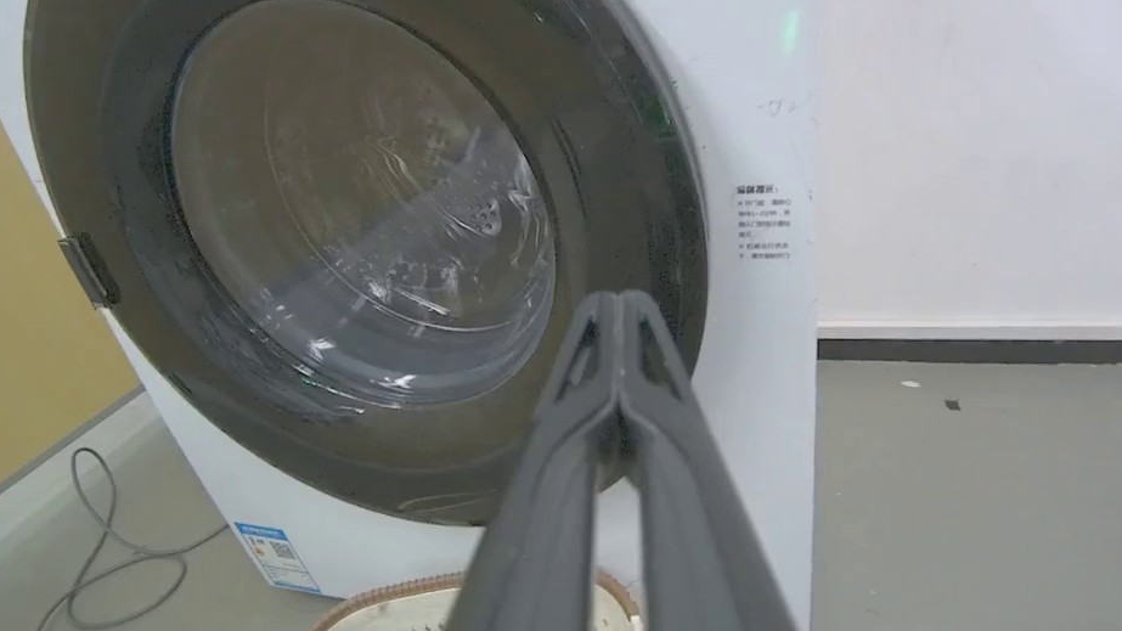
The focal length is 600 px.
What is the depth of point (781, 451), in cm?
41.5
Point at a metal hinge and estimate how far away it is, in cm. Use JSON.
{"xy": [78, 248], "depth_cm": 43.9}
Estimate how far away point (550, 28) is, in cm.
27.7
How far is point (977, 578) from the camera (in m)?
0.612
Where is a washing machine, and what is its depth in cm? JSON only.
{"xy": [396, 75], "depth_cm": 38.1}
